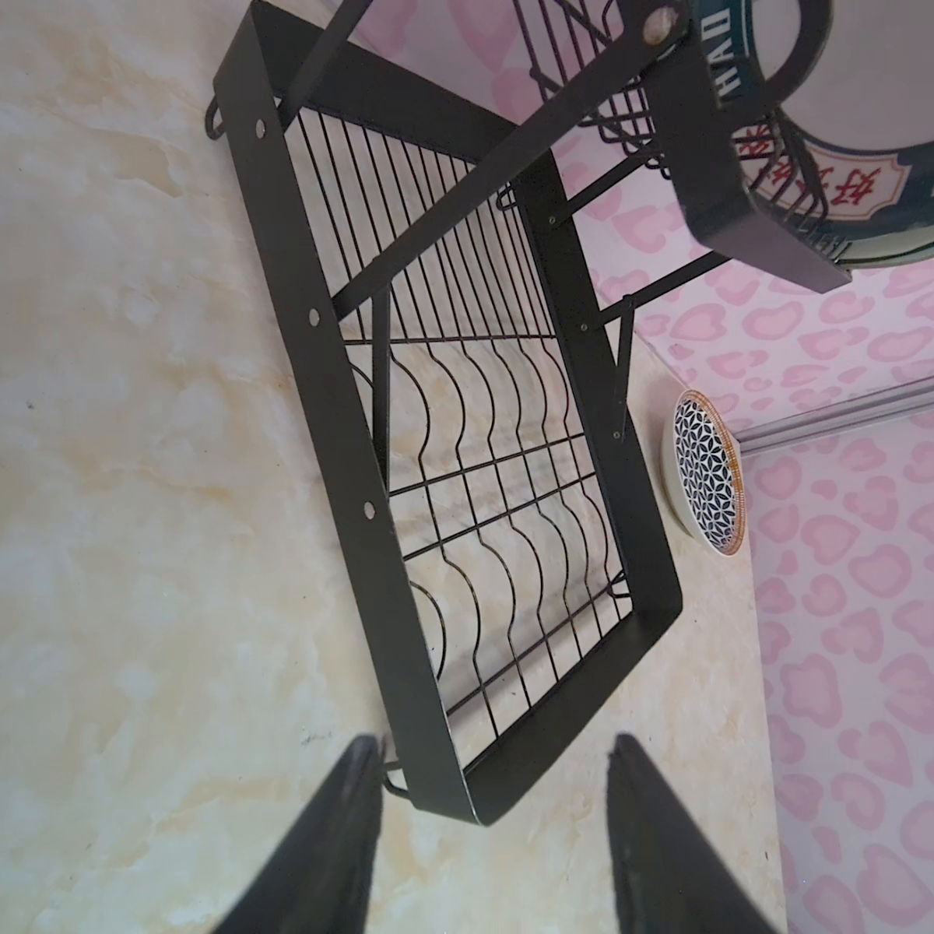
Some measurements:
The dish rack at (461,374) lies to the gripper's left.
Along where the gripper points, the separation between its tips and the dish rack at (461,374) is 32cm.
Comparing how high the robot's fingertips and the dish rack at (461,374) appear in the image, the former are lower.
